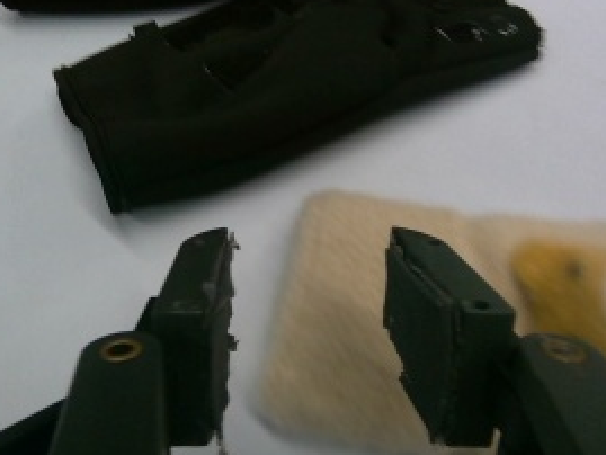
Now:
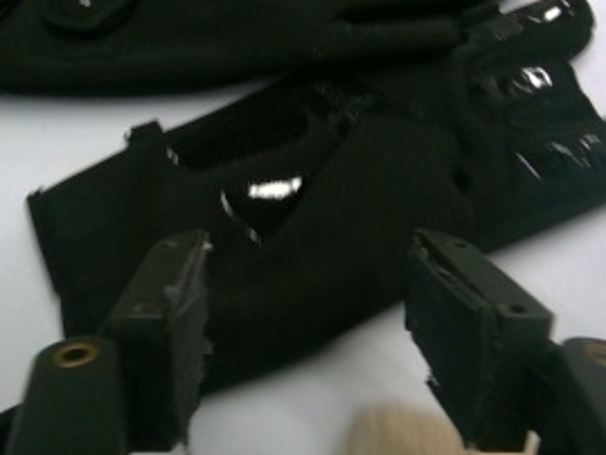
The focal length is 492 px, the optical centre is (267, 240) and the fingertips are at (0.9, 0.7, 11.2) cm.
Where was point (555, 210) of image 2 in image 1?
[465, 67]
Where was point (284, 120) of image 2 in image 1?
[256, 15]
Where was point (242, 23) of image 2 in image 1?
out of view
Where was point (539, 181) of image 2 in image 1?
[452, 45]
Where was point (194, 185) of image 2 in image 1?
[184, 60]
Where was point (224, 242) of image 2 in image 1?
[206, 94]
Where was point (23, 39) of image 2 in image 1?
out of view
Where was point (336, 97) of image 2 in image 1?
out of view
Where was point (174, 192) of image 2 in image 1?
[169, 64]
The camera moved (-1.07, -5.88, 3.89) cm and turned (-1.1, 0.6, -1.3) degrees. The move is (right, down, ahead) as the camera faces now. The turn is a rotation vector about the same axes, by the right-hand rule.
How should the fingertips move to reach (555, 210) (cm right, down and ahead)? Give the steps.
Match in image 1: (465, 67)
Lens distortion: small
Corrected for the turn = (465, 67) rotated by (1.1, -0.6, 1.3) degrees = (464, 62)
Disparity in y = 62 − 210 = -148 px
Pixels from centre = 62 − 240 = -178 px
Depth = (focal length × move down − pixels from centre × move ahead) ÷ disparity = (492 × (-5.88) − (-178) × 3.89) ÷ (-148) = (-2892.96 − (-692.42)) ÷ (-148) = -2200.54 ÷ (-148) = 14.9 cm
Right of the camera = (x − centre x) × depth ÷ focal length = (555 − 267) × 14.9 ÷ 492 = 8.7 cm
Down from the camera = (y − centre y) × depth ÷ focal length = (210 − 240) × 14.9 ÷ 492 = -0.9 cm
From the fingertips = (right, down, depth) − fingertips = (8.7, -0.9, 14.9) − (0.9, 0.7, 11.2) = (7.8, -1.6, 3.7) cm
Between the fingers? no
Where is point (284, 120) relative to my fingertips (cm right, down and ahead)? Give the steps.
Match in image 1: (256, 15)
Lens distortion: small
Corrected for the turn = (256, 15) rotated by (1.1, -0.6, 1.3) degrees = (256, 3)
Disparity in y = 3 − 120 = -117 px
Pixels from centre = 3 − 240 = -237 px
Depth = (focal length × move down − pixels from centre × move ahead) ÷ disparity = (492 × (-5.88) − (-237) × 3.89) ÷ (-117) = (-2892.96 − (-921.93)) ÷ (-117) = -1971.03 ÷ (-117) = 16.8 cm
Right of the camera = (x − centre x) × depth ÷ focal length = (284 − 267) × 16.8 ÷ 492 = 0.6 cm
Down from the camera = (y − centre y) × depth ÷ focal length = (120 − 240) × 16.8 ÷ 492 = -4.1 cm
From the fingertips = (right, down, depth) − fingertips = (0.6, -4.1, 16.8) − (0.9, 0.7, 11.2) = (-0.3, -4.8, 5.6) cm
Between the fingers? no
